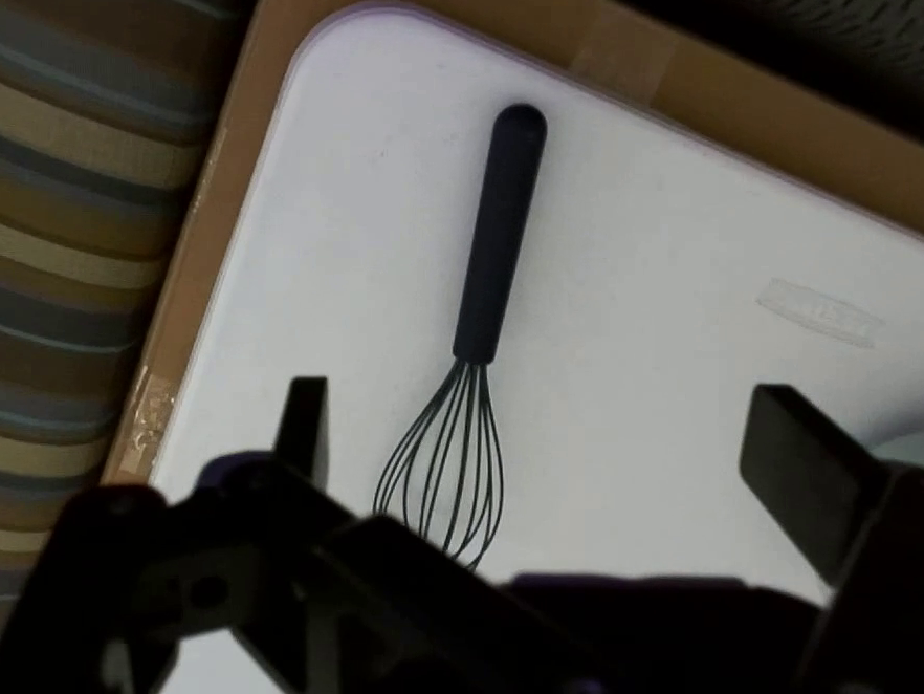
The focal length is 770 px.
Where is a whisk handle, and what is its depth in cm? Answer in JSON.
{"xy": [519, 126], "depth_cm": 34.3}
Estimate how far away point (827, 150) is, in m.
0.382
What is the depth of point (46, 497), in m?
0.507
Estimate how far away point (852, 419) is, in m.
0.447
